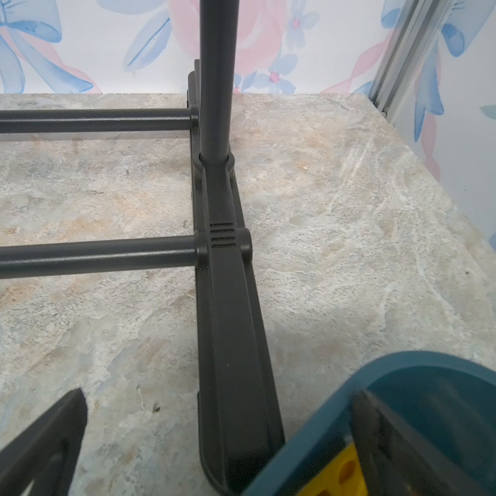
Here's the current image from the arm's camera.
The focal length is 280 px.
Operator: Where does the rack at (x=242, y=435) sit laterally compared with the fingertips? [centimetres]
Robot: Estimate: 0.7 centimeters right.
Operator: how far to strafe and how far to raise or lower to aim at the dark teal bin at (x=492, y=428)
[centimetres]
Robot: I'd say 10.3 centimeters right and 1.7 centimeters down.
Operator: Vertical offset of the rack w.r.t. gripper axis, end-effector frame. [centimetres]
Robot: 2.1 centimeters down.
